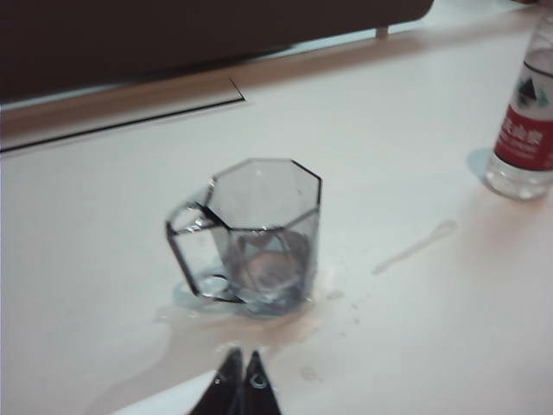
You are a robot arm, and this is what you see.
- distance from camera to the mug in centimetres?
- 31.3 cm
- Along the approach vector, what's the offset from the TCP to the bottle in centimetres?
- 28.1 cm
- Determine whether the bottle is positioned to the right of the gripper in the frame. (Y/N)
- Y
